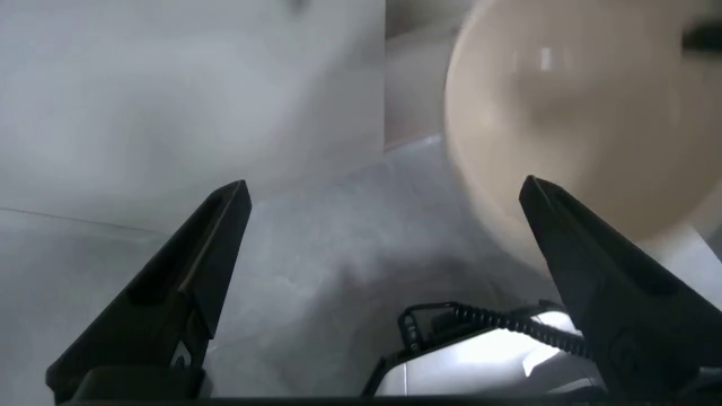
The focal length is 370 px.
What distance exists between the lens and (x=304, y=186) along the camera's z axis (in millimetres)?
695

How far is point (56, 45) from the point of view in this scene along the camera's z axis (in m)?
0.199

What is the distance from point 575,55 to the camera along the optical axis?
23.2 cm

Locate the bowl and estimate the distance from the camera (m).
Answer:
[564, 124], 0.241 m

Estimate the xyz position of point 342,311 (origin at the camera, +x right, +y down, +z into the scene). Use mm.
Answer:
(-34, 199, 704)

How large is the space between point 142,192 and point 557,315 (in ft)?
1.744

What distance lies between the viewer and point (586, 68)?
0.763 ft

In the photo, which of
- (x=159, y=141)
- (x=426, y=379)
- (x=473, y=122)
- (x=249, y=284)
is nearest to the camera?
(x=473, y=122)

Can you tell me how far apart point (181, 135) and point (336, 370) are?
0.521 metres

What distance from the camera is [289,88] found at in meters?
0.327

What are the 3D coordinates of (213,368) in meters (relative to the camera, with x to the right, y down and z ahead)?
(-0.280, 0.307, 0.700)

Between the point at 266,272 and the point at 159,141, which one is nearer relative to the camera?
the point at 159,141

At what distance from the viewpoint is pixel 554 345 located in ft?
1.489

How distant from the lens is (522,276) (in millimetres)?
710

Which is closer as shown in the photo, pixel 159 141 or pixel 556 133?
pixel 556 133

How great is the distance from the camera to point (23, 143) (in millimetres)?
268

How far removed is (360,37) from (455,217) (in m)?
0.508

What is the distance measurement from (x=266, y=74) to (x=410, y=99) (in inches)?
16.97
